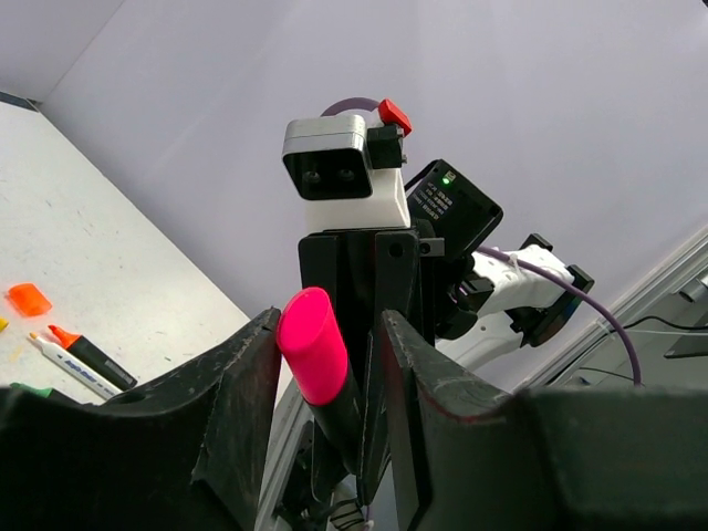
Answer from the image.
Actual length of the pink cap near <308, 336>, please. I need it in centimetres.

Looks like 4 cm.

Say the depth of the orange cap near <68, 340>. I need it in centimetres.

The depth is 42 cm.

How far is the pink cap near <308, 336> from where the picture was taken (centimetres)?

Its depth is about 13 cm.

